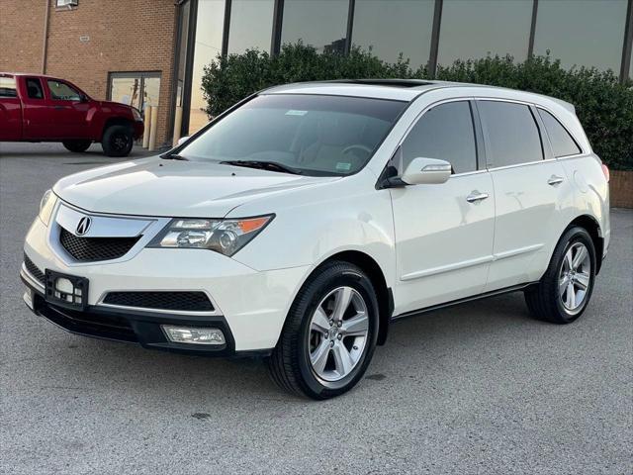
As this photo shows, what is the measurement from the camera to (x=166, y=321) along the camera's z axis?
402 centimetres

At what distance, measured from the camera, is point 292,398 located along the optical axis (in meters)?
4.52

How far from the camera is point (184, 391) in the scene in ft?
14.8

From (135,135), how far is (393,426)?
57.7 ft

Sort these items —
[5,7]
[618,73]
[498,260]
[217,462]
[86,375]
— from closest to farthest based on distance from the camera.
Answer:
[217,462] → [86,375] → [498,260] → [618,73] → [5,7]

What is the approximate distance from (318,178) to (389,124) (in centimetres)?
71

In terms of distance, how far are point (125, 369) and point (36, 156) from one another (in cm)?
1575

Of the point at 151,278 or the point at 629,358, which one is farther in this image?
the point at 629,358

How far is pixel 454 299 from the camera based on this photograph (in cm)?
541

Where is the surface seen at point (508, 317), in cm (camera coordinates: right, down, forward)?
(151, 63, 671)

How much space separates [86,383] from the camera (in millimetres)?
4547

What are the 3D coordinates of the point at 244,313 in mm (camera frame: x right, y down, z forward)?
(-341, 360, 4055)

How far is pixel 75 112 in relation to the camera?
19.3m

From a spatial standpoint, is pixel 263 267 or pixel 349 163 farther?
pixel 349 163

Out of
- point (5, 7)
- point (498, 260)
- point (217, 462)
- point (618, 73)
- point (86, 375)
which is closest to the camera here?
point (217, 462)

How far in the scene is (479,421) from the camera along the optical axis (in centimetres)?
434

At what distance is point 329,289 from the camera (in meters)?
4.42

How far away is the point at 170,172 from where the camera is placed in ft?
15.8

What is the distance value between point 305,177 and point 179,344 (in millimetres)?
1180

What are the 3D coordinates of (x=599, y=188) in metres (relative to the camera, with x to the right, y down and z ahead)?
(2.23, -0.39, 6.72)

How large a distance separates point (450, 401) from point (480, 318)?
6.89 ft

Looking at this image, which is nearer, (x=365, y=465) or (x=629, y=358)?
(x=365, y=465)

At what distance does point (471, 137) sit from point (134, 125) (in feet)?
52.9
